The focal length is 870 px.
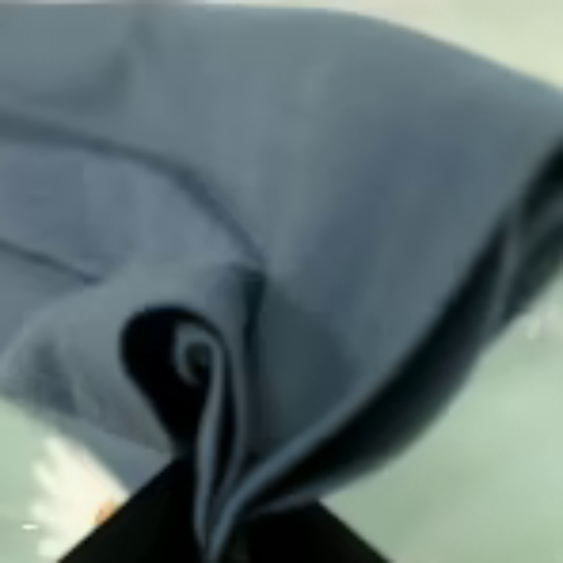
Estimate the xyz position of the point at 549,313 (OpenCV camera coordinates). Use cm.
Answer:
(7.7, 0.9, 26.0)

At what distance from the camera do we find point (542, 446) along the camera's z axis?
270 millimetres

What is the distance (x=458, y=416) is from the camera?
11.12 inches

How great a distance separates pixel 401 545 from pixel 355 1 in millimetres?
181

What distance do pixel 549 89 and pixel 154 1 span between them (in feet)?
0.466

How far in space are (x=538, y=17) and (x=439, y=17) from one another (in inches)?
1.11

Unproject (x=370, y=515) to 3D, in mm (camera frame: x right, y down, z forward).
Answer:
(31, 82, 308)

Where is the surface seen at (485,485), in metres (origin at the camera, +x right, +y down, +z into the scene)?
(0.065, 0.065, 0.283)

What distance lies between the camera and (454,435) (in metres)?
0.284

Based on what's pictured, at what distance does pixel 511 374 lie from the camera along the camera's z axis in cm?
27.0

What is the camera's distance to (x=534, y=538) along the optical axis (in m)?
0.278

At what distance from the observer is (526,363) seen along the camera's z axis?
0.267 meters

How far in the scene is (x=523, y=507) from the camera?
0.912ft

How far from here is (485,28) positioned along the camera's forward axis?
0.827 feet

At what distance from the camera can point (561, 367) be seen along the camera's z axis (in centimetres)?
26.2
